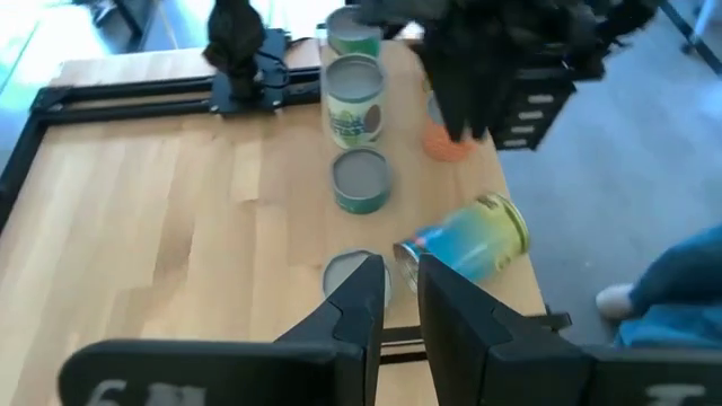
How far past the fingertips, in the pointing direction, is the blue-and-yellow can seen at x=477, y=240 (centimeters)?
18.2
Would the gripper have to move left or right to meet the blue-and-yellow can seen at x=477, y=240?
right
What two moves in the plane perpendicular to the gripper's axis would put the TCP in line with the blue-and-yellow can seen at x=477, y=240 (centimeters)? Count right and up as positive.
(8.4, -7.6)
